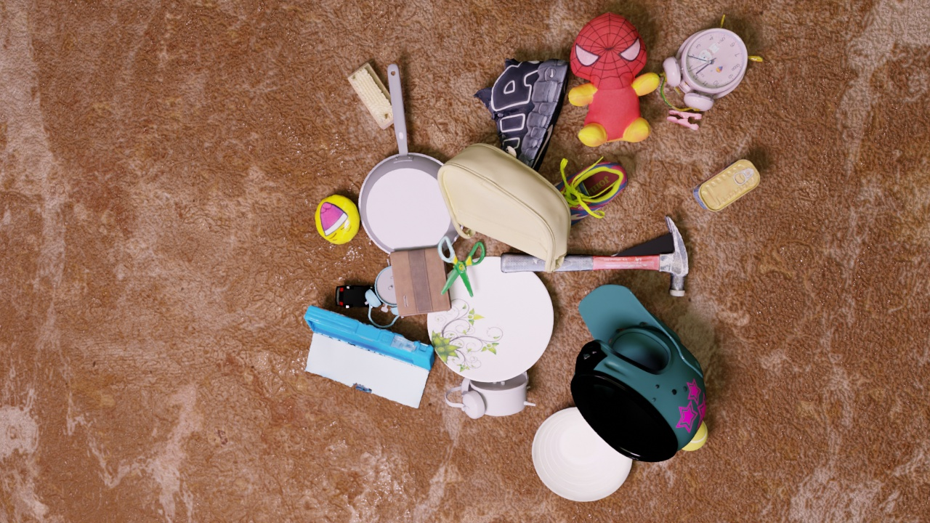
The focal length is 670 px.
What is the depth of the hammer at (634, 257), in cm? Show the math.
Edge pixels: (499, 256), (684, 283)
True size across the view: about 33.1 cm
Size in pixels = sqrt((684 - 499)^2 + (283 - 256)^2) = 187 px
Depth = focal length * true size / size in pixels = 670 * 33.1 / 187 = 118.6 cm
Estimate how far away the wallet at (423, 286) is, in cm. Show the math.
Edge pixels: (415, 249), (425, 313)
True size across the view: about 11.8 cm
Size in pixels = sqrt((425 - 415)^2 + (313 - 249)^2) = 65 px
Depth = focal length * true size / size in pixels = 670 * 11.8 / 65 = 121.6 cm
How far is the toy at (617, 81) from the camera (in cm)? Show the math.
Edge pixels: (612, 12), (612, 141)
True size across the view: about 21.8 cm
Size in pixels = 141 - 12 = 129 px
Depth = focal length * true size / size in pixels = 670 * 21.8 / 129 = 113.2 cm
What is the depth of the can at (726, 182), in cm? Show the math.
Edge pixels: (699, 204), (755, 167)
True size across the view: about 11.4 cm
Size in pixels = sqrt((755 - 699)^2 + (204 - 167)^2) = 67 px
Depth = focal length * true size / size in pixels = 670 * 11.4 / 67 = 114.0 cm
